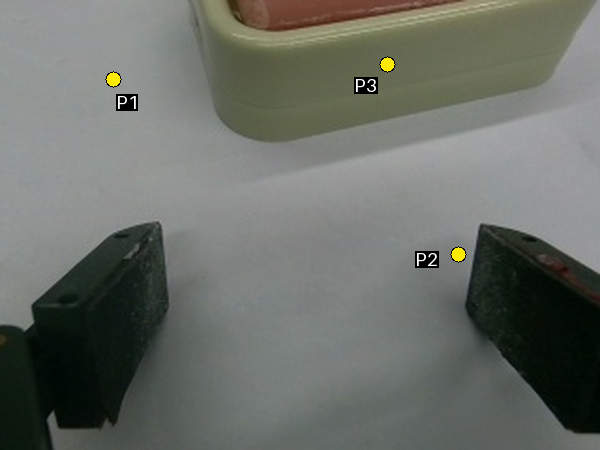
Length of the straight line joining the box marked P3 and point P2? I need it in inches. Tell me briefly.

About 2.2 in.

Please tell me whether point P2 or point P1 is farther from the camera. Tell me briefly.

Point P1 is the farther one.

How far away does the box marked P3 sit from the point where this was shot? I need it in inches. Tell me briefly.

Around 4.6 in.

